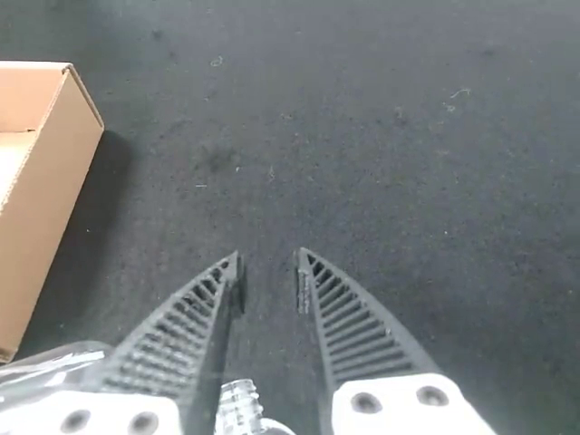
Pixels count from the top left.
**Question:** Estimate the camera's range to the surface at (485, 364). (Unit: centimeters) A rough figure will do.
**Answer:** Approx. 18 centimeters

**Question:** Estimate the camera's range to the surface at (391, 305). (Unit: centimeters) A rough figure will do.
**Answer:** Approx. 20 centimeters

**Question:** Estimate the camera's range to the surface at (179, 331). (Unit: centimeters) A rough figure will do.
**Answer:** Approx. 10 centimeters

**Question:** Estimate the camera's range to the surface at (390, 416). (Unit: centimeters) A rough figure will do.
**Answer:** Approx. 8 centimeters

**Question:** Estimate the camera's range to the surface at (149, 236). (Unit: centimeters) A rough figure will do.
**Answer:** Approx. 23 centimeters

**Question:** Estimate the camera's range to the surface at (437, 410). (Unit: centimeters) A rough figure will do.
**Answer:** Approx. 8 centimeters

